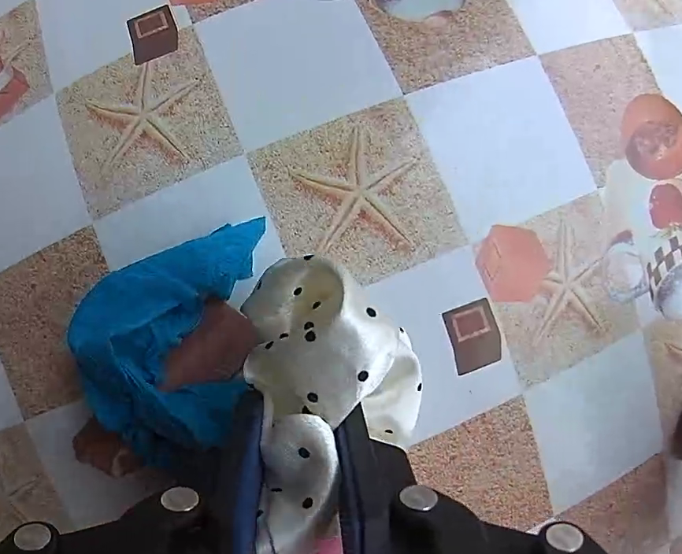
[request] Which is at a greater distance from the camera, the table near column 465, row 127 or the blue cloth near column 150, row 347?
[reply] the table
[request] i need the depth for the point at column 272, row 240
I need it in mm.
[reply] 176 millimeters
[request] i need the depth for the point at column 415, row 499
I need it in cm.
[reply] 7.8 centimeters
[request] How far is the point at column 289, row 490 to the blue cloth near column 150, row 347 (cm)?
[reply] 7.5 centimeters
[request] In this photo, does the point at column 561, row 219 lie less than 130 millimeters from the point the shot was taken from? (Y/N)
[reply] N
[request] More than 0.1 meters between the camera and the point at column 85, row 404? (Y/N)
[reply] Y
